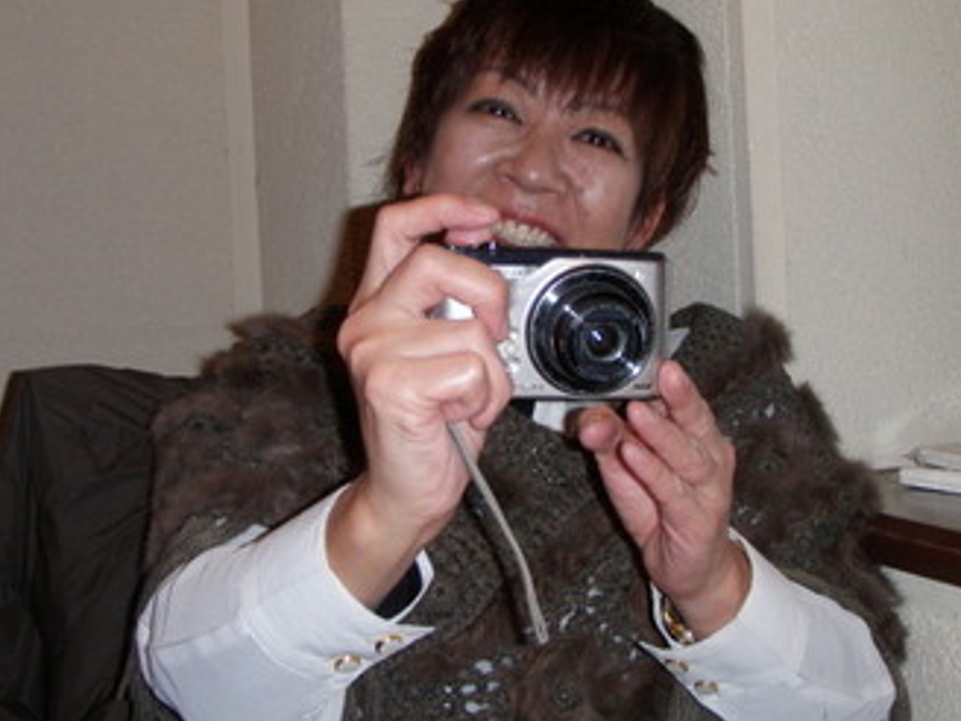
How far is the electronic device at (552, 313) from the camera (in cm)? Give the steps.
Endpoints: (462, 255), (661, 255)
True size ≈ 8.4 cm
Size in the image = 661 − 462 = 199 px
Focal length ≈ 1740 px
Distance = focal length × true size / size in the image = 1740 × 8.4 / 199 = 73.4 cm
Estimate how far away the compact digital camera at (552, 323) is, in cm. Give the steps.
Endpoints: (462, 255), (661, 255)
True size ≈ 8.4 cm
Size in the image = 661 − 462 = 199 px
Distance = focal length × true size / size in the image = 1740 × 8.4 / 199 = 73.4 cm
